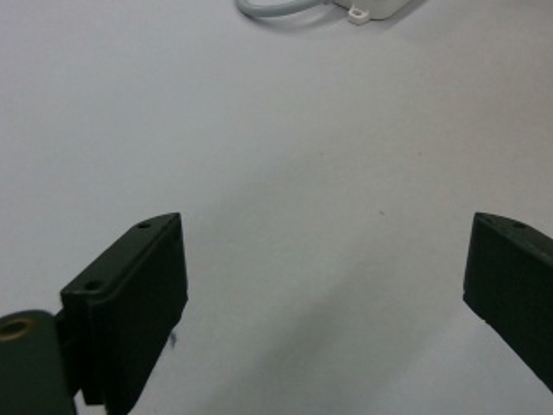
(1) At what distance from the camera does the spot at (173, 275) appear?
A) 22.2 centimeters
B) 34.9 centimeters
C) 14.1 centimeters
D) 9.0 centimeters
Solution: D)
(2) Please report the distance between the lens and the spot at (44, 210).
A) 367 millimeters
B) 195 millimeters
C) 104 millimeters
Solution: B)
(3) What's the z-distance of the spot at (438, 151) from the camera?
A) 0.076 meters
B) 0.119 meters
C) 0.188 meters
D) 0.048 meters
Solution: C)
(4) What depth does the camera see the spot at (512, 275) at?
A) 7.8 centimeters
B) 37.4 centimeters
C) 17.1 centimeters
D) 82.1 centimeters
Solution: A)
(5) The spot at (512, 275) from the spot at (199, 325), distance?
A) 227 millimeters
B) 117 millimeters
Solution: B)
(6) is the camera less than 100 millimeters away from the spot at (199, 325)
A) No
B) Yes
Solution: A)
